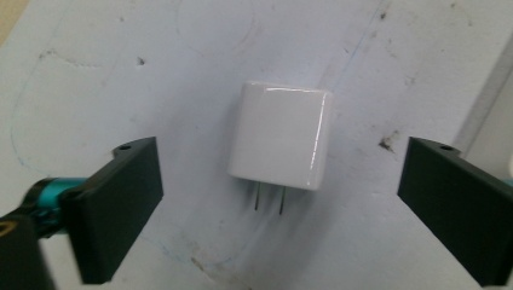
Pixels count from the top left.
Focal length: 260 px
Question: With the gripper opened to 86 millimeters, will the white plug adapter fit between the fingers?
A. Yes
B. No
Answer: A. Yes

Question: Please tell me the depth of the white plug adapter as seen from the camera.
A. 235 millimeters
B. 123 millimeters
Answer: B. 123 millimeters

